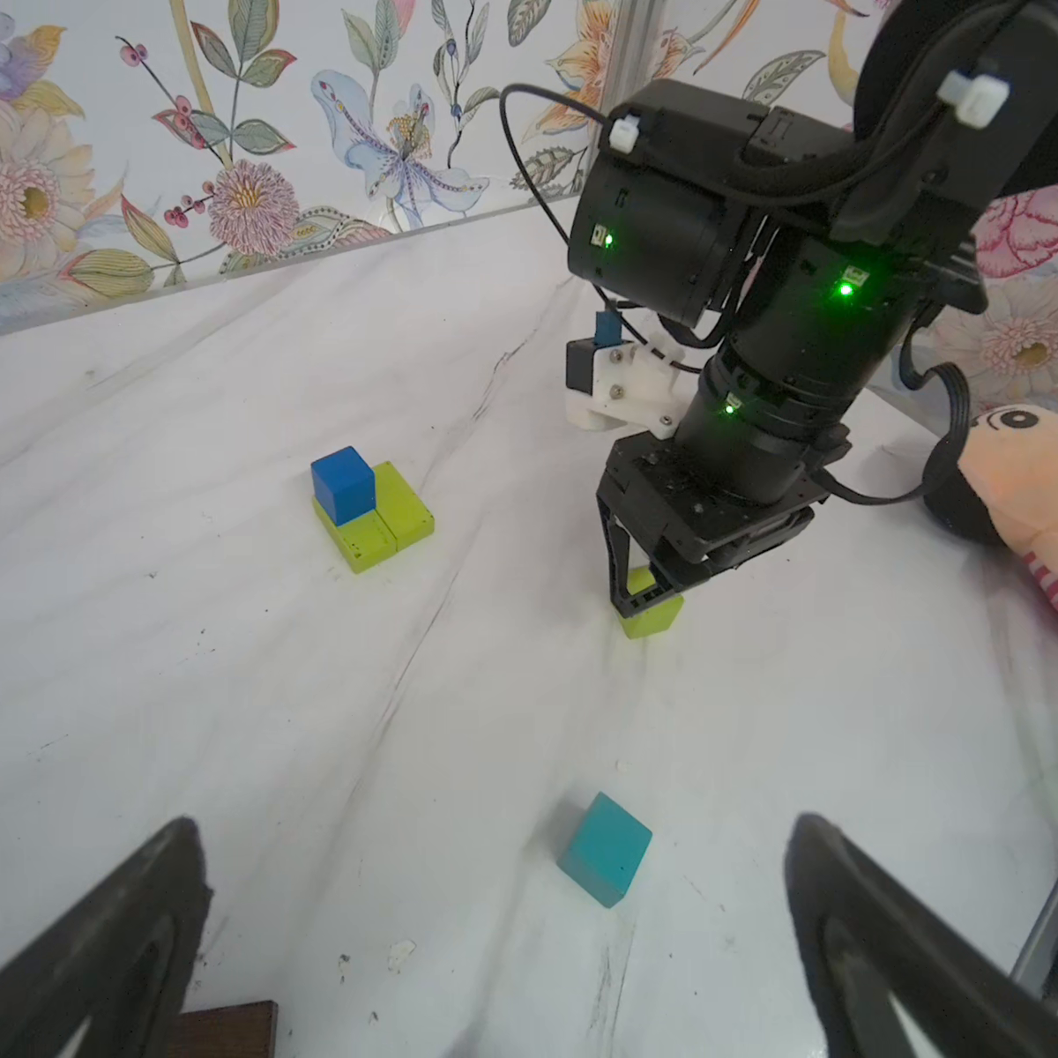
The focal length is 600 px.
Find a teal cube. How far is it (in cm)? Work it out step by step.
Location: (608, 846)
Opposite edges: (577, 834), (636, 868)
Apparent size = √((636 - 577)² + (868 - 834)²) = 68 px
Real size ≈ 2.9 cm
Distance from the camera = focal length × real size / apparent size = 600 × 2.9 / 68 = 25.6 cm
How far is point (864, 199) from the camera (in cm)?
17.4
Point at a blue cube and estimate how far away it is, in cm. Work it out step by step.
Location: (344, 482)
Opposite edges: (330, 455), (358, 515)
Apparent size = √((358 - 330)² + (515 - 455)²) = 66 px
Real size ≈ 4.0 cm
Distance from the camera = focal length × real size / apparent size = 600 × 4.0 / 66 = 36.4 cm
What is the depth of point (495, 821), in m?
0.300
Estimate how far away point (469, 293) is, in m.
0.601
